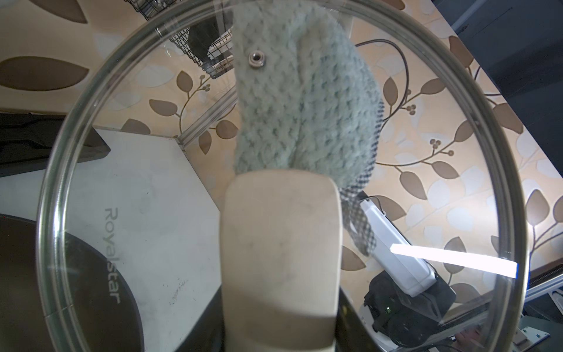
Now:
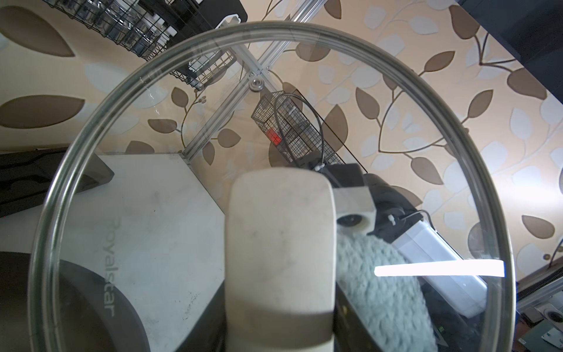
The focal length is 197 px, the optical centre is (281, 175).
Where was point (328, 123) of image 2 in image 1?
hidden
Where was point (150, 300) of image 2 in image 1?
[139, 282]
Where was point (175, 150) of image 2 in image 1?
[171, 135]
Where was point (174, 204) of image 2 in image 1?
[167, 189]
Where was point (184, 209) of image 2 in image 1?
[177, 195]
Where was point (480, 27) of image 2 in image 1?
[474, 60]
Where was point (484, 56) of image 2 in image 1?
hidden
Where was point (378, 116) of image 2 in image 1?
hidden
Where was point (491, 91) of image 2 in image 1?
hidden
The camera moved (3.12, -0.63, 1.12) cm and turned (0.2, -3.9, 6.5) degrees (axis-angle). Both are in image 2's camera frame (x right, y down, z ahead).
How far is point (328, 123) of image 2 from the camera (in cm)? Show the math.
Same point in image 1: hidden, so can't triangulate
Depth ≈ 66.5 cm
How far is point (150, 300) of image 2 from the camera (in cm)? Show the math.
Same point in image 1: (139, 282)
Lens distortion: small, but non-square pixels can throw off triangulation
Depth ≈ 37.0 cm
